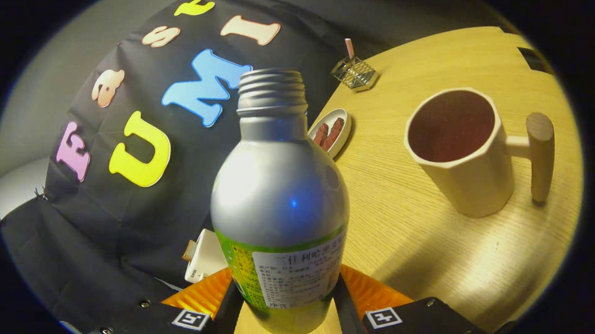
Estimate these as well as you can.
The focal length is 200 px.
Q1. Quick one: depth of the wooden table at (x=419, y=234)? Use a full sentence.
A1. From the look of it, the wooden table at (x=419, y=234) is 184 millimeters from the camera.

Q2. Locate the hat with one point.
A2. I can't spot any hat.

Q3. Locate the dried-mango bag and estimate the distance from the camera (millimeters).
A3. I can't find the dried-mango bag in this picture.

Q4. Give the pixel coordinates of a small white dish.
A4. (x=331, y=132)

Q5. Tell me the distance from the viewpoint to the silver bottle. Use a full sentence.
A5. The estimated depth of the silver bottle from the camera is 71 millimeters.

